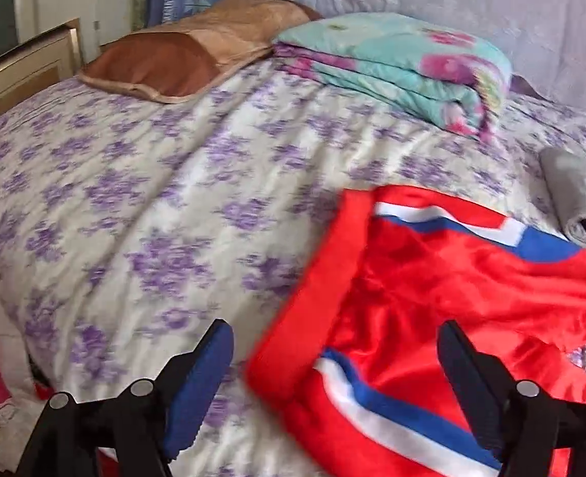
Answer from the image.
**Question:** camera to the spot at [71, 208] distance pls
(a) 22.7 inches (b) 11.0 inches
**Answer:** b

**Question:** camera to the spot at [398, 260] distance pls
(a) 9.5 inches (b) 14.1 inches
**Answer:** a

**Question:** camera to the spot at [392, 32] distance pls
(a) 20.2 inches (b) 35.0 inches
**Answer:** a

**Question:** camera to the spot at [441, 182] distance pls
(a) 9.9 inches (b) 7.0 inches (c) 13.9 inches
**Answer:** c

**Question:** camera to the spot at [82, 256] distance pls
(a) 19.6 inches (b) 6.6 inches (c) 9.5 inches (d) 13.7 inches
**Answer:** c

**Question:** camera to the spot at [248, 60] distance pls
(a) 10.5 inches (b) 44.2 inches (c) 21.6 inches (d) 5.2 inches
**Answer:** c

